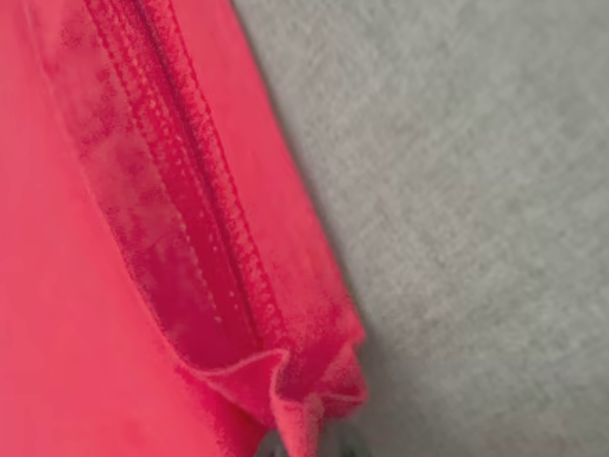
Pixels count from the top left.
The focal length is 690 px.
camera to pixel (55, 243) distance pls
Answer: 15.6 cm
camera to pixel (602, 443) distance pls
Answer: 8.2 cm
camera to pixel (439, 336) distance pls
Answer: 9.7 cm
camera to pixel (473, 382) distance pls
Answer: 9.4 cm
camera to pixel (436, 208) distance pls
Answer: 9.7 cm
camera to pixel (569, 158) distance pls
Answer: 8.6 cm
